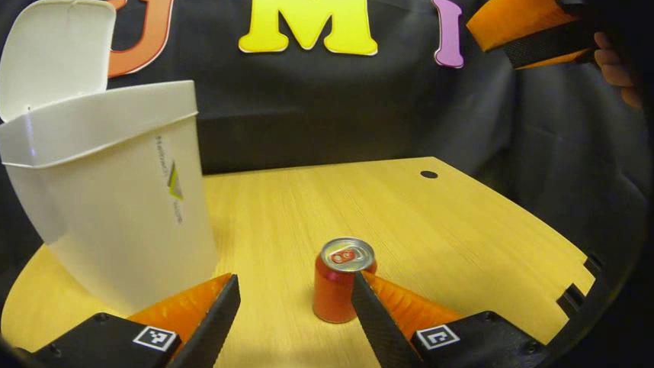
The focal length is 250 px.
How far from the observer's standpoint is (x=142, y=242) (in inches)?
5.94

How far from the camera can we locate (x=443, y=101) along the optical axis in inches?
26.12

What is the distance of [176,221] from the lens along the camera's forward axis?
8.15 inches

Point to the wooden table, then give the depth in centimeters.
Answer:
[424, 227], 40.9 centimeters

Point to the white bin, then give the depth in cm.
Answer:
(119, 204), 12.6 cm

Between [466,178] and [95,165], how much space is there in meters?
0.756

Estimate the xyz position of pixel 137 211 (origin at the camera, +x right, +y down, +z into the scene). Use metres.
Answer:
(-0.146, 0.025, 0.147)

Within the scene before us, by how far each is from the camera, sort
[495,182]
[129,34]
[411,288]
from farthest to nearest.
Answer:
[495,182] > [129,34] > [411,288]

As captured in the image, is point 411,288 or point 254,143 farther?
point 254,143

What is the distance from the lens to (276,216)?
0.435 m

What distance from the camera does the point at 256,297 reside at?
0.852ft

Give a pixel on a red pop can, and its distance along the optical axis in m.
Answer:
(340, 281), 0.194 m

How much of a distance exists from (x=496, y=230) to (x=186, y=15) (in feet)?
2.733

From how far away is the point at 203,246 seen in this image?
270mm

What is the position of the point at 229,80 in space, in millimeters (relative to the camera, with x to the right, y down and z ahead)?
(-207, -257, 457)

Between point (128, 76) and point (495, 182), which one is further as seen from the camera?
point (495, 182)

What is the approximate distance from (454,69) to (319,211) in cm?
65.1

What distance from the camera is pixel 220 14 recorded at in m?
0.375

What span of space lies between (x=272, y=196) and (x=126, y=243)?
37.3 centimetres

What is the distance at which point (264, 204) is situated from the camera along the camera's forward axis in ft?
1.536
